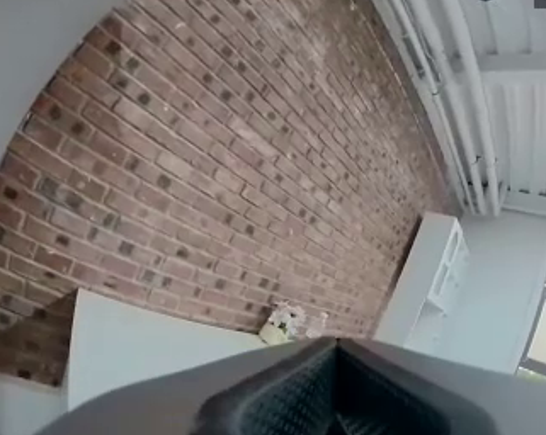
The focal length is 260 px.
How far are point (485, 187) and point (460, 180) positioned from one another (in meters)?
0.316

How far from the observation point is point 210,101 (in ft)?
2.436

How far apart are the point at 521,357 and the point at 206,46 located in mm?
3158

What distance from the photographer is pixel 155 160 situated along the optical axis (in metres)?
0.698

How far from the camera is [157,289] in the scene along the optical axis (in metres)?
0.764

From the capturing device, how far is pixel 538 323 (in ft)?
5.121

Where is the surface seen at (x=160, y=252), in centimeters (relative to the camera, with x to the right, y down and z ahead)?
(-33.2, 10.1, 75.2)

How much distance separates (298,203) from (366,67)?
75.8 cm

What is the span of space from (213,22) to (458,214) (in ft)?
8.996

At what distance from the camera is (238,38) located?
73.7cm

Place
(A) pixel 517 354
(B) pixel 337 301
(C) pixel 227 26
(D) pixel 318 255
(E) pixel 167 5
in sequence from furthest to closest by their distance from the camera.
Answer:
(A) pixel 517 354 > (B) pixel 337 301 > (D) pixel 318 255 > (C) pixel 227 26 > (E) pixel 167 5

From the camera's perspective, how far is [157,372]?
49.6cm

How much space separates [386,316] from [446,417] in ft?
5.526

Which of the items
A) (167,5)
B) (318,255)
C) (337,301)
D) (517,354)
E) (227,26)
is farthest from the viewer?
(517,354)

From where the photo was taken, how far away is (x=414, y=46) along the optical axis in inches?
42.94

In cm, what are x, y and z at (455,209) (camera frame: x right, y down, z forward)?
(182.2, -8.3, 216.6)

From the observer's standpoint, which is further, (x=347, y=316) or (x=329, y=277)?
(x=347, y=316)

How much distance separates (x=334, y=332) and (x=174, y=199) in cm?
108.7

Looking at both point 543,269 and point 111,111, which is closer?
point 111,111

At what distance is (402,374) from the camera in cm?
7.0

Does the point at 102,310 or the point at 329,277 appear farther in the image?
the point at 329,277

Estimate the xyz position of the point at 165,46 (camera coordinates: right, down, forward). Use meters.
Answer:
(-0.314, -0.464, 0.635)

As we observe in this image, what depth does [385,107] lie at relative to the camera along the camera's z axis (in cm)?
121.7
